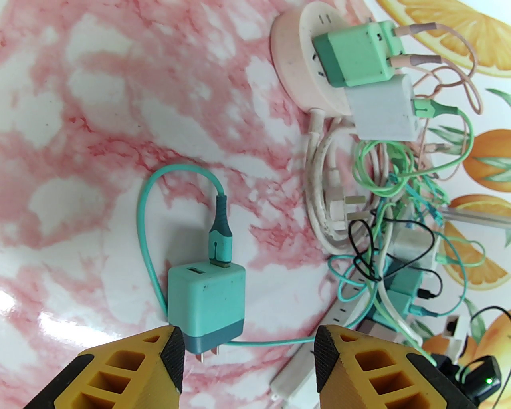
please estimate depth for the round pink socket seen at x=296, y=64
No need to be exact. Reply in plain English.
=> From the viewpoint of this photo, the round pink socket seen at x=296, y=64 is 161 millimetres away.
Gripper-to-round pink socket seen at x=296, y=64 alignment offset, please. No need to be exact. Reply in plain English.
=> Relative to where the gripper currently aims, the round pink socket seen at x=296, y=64 lies 43 millimetres right and 94 millimetres up.
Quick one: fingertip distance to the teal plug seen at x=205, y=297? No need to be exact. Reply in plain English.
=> The separation between the fingertips and the teal plug seen at x=205, y=297 measures 39 millimetres.
